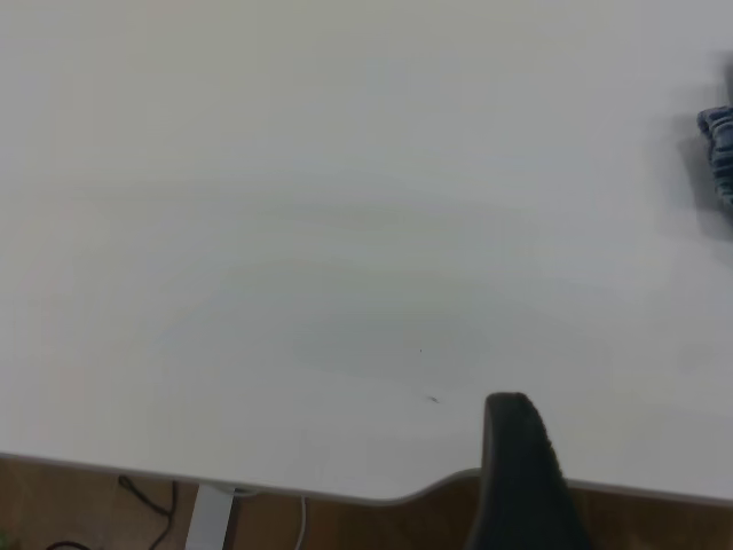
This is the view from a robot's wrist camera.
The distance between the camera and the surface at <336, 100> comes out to 54.6 cm.
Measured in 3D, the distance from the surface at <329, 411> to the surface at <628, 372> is 18.3 cm.
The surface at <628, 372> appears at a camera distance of 43.0 cm.
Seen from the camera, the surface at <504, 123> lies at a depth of 52.3 cm.
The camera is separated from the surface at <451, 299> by 45.4 cm.
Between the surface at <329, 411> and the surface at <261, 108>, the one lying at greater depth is the surface at <261, 108>.
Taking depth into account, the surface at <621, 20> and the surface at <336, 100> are 24.0 cm apart.
